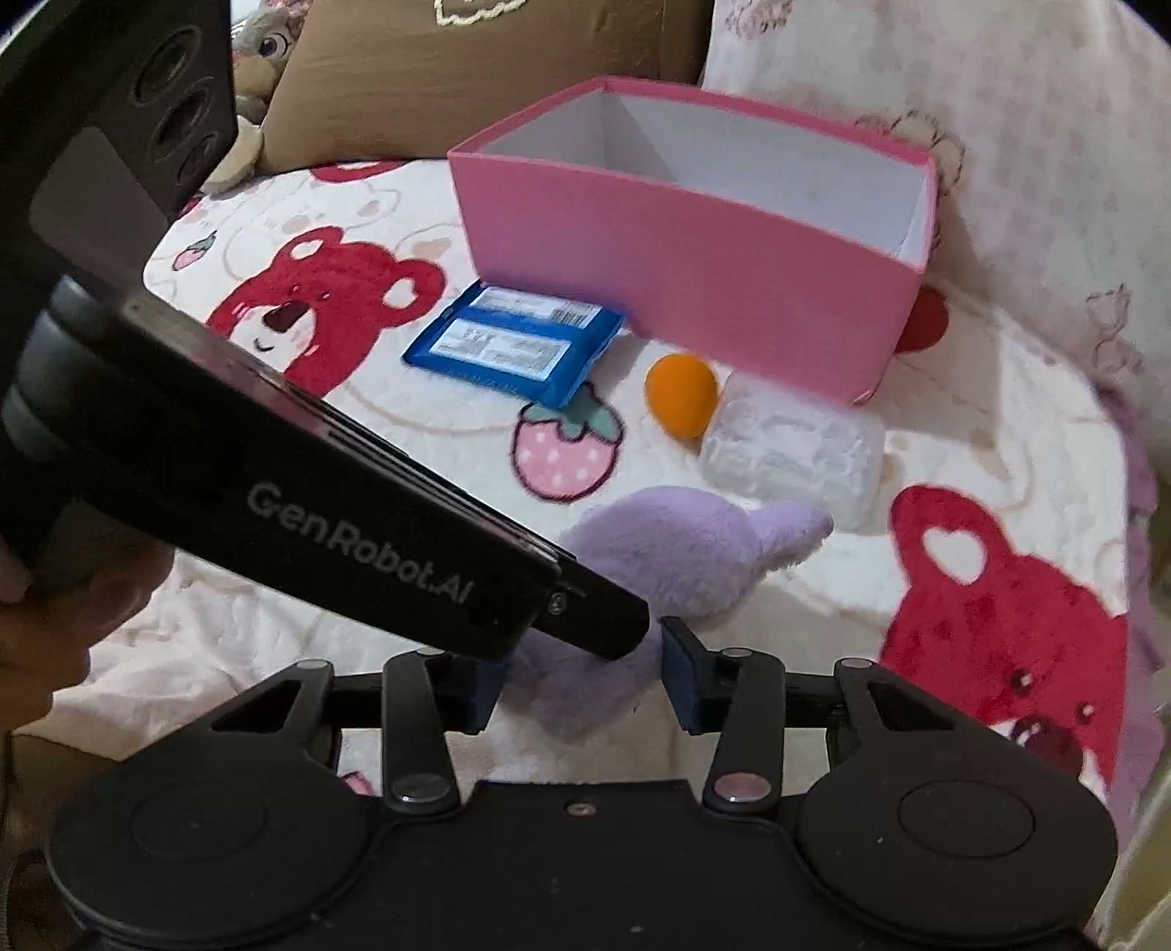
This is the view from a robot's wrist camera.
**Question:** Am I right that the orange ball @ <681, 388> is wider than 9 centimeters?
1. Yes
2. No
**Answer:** 2.

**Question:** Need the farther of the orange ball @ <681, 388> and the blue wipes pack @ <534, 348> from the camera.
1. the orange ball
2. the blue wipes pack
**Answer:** 2.

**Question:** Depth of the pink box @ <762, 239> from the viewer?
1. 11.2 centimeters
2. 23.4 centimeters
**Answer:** 2.

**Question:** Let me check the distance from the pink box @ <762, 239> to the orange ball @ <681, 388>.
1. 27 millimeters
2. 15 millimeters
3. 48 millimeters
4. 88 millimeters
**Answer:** 4.

